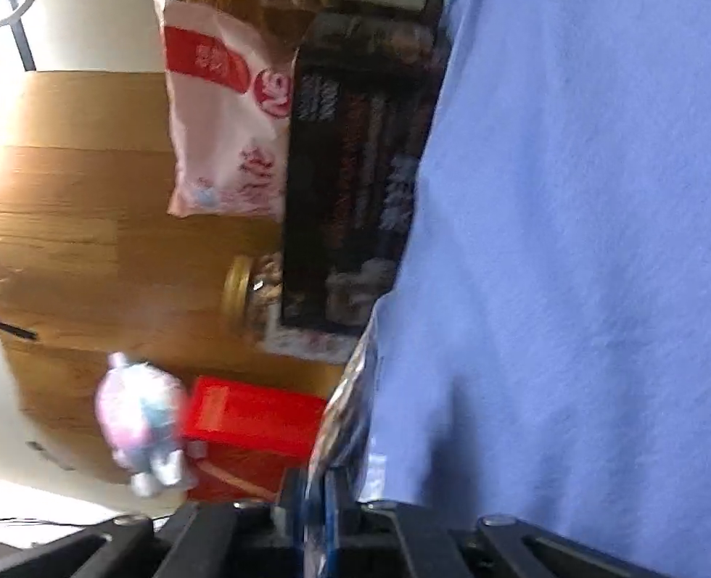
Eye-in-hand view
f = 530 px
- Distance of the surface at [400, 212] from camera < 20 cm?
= no
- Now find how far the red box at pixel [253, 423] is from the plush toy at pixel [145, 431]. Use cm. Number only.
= 14.0
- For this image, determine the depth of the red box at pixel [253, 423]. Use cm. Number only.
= 65.9
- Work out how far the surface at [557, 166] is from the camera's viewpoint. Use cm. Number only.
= 13.3
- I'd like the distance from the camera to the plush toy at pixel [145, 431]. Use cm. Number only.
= 62.8
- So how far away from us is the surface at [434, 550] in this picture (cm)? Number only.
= 7.6
